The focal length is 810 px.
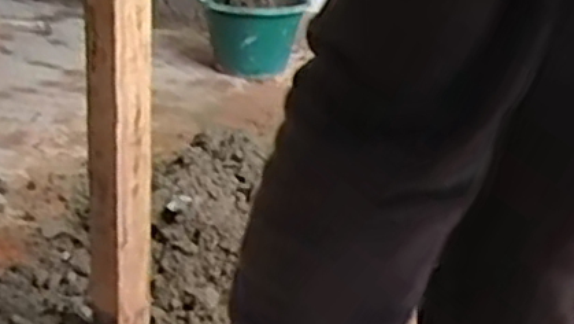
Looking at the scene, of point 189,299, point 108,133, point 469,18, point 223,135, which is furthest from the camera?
point 223,135

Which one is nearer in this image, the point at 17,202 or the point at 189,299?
the point at 189,299

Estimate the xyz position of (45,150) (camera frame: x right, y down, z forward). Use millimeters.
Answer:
(-408, -20, 1394)

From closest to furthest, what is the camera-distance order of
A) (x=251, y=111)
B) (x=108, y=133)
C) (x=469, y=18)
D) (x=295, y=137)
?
(x=469, y=18) → (x=295, y=137) → (x=108, y=133) → (x=251, y=111)

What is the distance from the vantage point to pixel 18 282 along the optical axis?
998 mm

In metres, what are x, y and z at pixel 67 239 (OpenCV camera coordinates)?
(-0.291, 0.102, 1.099)

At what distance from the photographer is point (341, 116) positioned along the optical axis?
0.37m

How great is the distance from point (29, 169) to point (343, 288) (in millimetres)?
1044

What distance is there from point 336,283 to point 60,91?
4.676 ft

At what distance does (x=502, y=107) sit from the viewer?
0.35 metres

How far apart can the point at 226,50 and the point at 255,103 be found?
0.495 feet

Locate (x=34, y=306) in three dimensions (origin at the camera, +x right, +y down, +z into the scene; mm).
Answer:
(-280, 160, 926)

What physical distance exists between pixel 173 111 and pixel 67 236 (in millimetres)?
547

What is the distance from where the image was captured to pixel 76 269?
1.03m

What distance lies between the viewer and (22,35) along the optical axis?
1.99 metres

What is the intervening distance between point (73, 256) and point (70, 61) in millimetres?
913

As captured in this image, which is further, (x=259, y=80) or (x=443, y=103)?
(x=259, y=80)

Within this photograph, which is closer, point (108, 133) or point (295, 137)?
point (295, 137)

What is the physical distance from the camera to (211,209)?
103.3 centimetres

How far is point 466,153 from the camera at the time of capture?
0.37 m

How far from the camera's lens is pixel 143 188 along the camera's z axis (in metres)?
0.82

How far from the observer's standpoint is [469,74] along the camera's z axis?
34.6 cm

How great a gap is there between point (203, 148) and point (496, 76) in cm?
82.2
